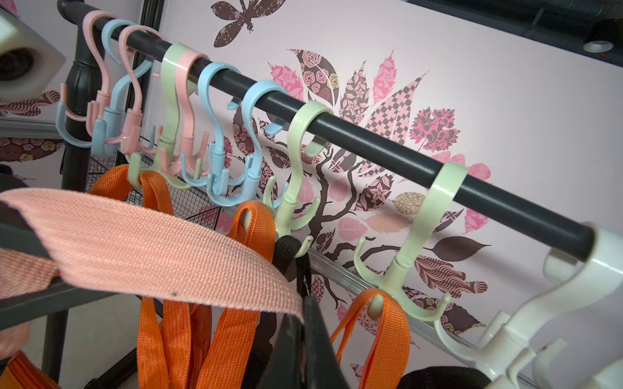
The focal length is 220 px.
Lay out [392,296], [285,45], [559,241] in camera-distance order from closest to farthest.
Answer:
[559,241] < [392,296] < [285,45]

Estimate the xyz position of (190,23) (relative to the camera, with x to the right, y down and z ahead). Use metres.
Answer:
(-0.294, -0.399, 0.568)

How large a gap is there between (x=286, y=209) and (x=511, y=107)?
1.462 ft

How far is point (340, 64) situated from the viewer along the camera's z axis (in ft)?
1.52

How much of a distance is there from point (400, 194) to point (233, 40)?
0.52 metres

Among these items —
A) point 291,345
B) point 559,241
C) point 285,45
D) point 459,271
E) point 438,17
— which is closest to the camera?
point 291,345

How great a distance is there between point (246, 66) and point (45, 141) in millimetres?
485

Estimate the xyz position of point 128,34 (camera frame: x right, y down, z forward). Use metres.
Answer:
(-0.159, -0.129, 0.198)

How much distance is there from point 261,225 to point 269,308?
118 millimetres

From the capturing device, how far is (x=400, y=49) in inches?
16.75

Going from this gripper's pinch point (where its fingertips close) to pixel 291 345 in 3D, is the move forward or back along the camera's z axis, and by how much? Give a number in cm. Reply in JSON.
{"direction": "back", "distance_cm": 2.6}

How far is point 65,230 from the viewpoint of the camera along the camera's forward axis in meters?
0.11

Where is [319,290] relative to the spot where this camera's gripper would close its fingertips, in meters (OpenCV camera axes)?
(0.037, 0.199, 0.473)

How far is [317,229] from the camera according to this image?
0.54m

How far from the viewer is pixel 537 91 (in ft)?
1.21

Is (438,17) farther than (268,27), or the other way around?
(268,27)

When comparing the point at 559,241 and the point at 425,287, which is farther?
the point at 425,287

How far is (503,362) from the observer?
0.16 meters

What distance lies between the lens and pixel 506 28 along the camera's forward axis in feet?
1.22

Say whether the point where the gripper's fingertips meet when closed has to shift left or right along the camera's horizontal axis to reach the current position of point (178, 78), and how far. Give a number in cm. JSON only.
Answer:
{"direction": "left", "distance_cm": 11.2}

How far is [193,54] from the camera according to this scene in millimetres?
187

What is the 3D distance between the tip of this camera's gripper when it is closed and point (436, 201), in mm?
102

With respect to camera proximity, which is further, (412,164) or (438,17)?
(438,17)

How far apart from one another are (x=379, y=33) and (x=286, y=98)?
0.38m

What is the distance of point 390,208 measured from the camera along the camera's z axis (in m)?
0.47

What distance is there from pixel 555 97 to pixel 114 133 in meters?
0.65

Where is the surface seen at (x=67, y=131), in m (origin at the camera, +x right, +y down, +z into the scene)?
(-0.266, -0.059, 0.245)
